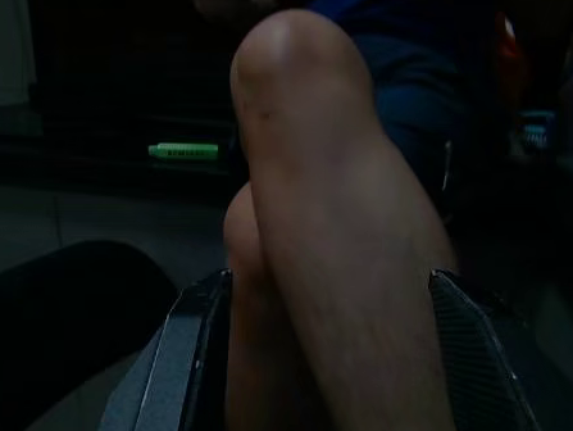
more distant: the spot at pixel (259, 261) or the spot at pixel (544, 127): The spot at pixel (544, 127).
sensor-to-spot at pixel (537, 114) distance: 0.98 meters.
estimated 3D distance, the spot at pixel (277, 82) to the spot at pixel (303, 259): 0.13 meters.
viewer distance to the spot at pixel (277, 82): 0.38 meters.
real distance the spot at pixel (246, 361) to the spot at pixel (537, 114): 0.81 meters.
the spot at pixel (303, 259) depth estimate: 0.36 meters.
camera-to-spot at pixel (246, 361) distance: 0.45 meters.
the spot at pixel (157, 148) z-depth: 0.83 meters.
